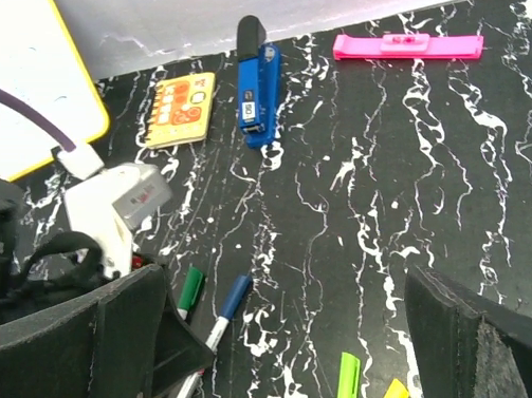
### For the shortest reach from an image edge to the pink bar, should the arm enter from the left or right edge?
Right

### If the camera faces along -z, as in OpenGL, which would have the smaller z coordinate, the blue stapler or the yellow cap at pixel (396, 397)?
The blue stapler

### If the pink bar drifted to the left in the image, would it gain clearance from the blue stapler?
No

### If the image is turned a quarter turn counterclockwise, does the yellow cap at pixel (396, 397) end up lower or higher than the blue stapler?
Higher

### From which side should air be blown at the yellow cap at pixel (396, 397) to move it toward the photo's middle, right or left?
Right

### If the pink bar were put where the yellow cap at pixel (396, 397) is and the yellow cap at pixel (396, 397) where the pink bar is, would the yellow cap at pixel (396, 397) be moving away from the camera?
Yes

